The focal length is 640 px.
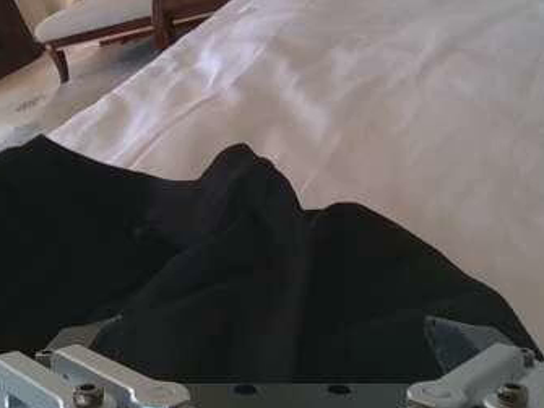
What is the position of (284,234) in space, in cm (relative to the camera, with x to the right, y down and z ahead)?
(0.5, 1.3, 28.6)

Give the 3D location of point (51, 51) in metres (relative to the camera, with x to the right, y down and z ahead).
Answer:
(-1.360, -0.942, 3.819)

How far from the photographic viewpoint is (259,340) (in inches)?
9.97

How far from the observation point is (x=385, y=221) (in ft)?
1.107

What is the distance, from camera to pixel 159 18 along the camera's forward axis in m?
1.749

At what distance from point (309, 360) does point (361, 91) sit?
334mm

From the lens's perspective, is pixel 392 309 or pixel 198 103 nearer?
pixel 392 309

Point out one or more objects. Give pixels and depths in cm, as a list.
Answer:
- shirt [207,260]: 28.1 cm

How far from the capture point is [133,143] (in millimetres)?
625

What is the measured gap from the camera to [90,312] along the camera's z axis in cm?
34.7

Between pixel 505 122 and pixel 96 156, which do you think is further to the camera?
pixel 96 156

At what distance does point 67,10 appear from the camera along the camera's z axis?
3729 millimetres

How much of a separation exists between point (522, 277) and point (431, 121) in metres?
0.181

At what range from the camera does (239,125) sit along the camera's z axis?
1.882 ft

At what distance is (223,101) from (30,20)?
4964mm

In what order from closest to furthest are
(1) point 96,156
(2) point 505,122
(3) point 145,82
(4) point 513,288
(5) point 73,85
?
(4) point 513,288, (2) point 505,122, (1) point 96,156, (3) point 145,82, (5) point 73,85

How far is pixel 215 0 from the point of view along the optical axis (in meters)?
1.659
